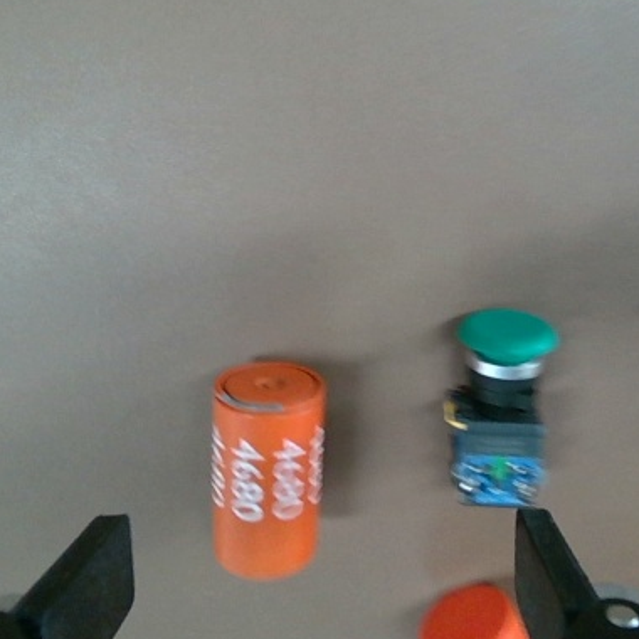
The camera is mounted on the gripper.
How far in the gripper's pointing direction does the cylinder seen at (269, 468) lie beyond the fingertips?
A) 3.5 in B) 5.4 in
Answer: A
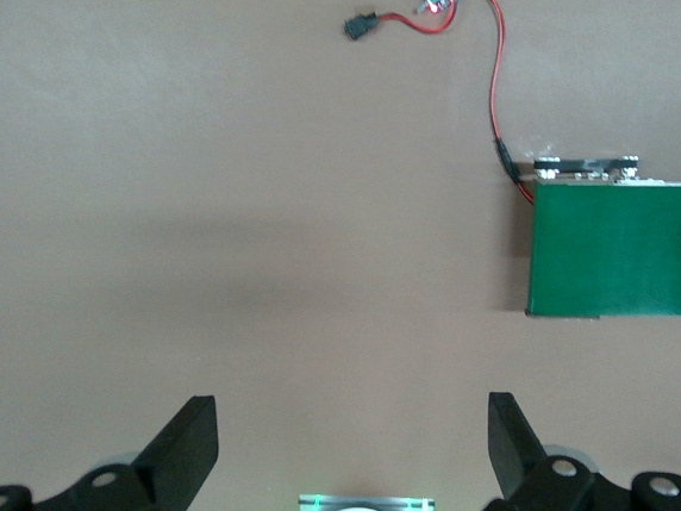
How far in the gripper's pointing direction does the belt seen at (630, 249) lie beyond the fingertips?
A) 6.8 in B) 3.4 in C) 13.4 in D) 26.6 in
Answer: C
